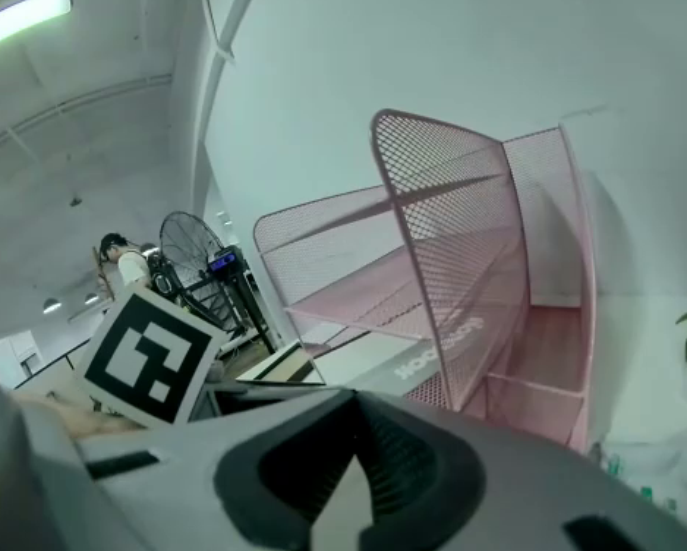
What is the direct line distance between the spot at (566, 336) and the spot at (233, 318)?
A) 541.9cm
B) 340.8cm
B)
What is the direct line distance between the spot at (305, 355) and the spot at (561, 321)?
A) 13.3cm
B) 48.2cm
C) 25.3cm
B)
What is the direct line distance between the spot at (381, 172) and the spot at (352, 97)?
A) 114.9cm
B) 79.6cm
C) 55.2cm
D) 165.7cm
C)
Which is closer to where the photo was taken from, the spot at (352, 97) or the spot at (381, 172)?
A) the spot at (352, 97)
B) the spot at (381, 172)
B)
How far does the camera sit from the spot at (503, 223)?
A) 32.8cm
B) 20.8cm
B)
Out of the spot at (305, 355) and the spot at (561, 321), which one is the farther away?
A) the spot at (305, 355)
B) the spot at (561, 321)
A)
